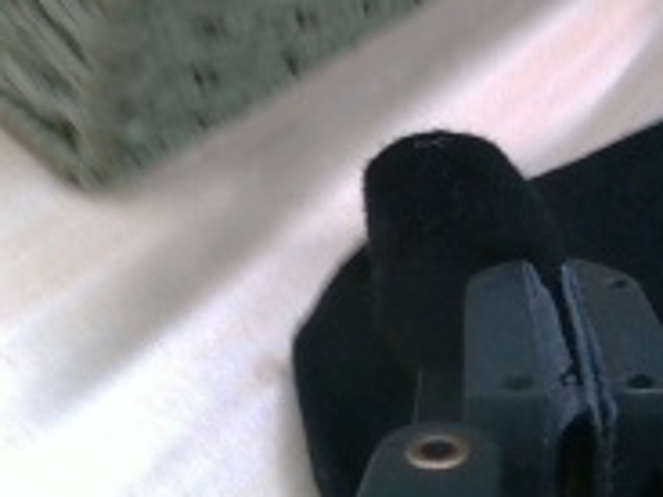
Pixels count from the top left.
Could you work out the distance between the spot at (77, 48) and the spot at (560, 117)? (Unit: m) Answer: 0.144
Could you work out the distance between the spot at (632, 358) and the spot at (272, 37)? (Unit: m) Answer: 0.120
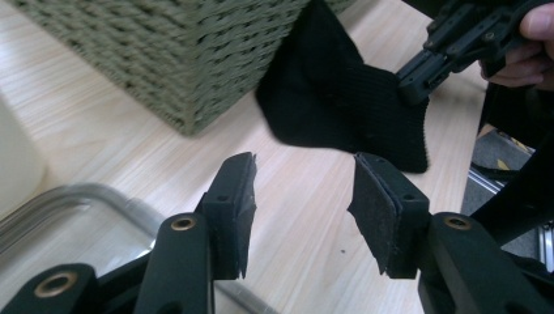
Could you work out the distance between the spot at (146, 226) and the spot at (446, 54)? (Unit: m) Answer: 0.243
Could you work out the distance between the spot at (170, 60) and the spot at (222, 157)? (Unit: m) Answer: 0.072
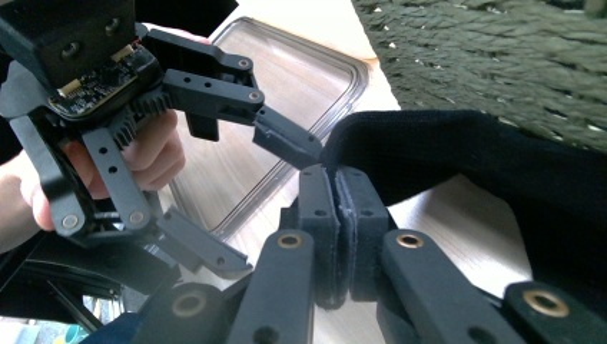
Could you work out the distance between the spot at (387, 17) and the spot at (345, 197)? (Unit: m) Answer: 0.077
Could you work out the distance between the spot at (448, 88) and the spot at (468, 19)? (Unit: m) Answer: 0.040
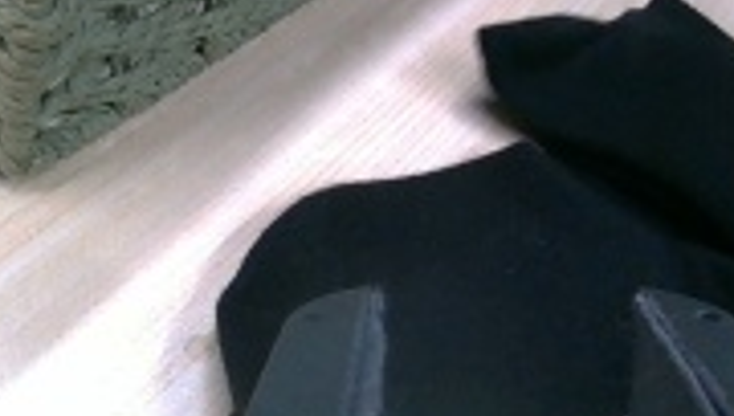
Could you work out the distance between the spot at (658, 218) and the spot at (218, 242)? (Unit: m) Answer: 0.128
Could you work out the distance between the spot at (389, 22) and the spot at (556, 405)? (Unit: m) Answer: 0.127
